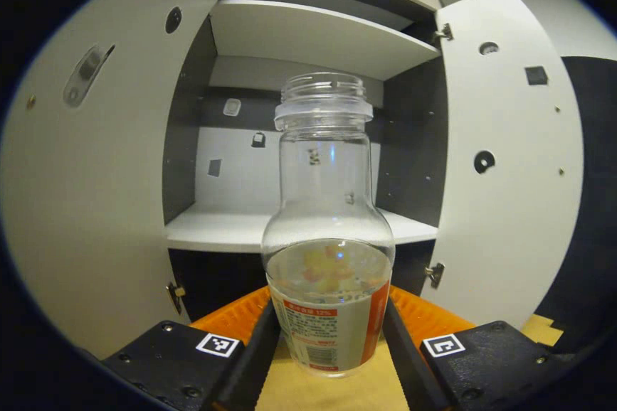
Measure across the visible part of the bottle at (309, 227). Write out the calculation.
Physical size ≈ 5.3 cm
Opposite edges: (263, 235), (382, 216)
Size in the image = √((382 - 263)² + (235 - 216)²) = 121 px
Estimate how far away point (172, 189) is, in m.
0.308
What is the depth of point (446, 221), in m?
0.368
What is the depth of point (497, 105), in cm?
26.4
